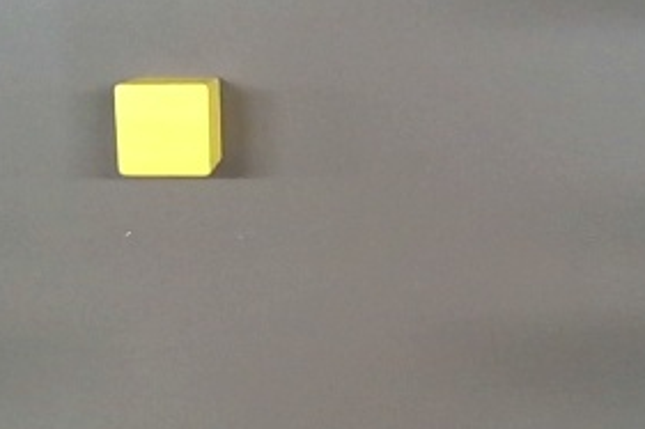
The photo places the block at pixel (166, 118) at a depth of 18.5 inches.
To fit around the block at pixel (166, 118), the fingers should spread 2.1 inches.
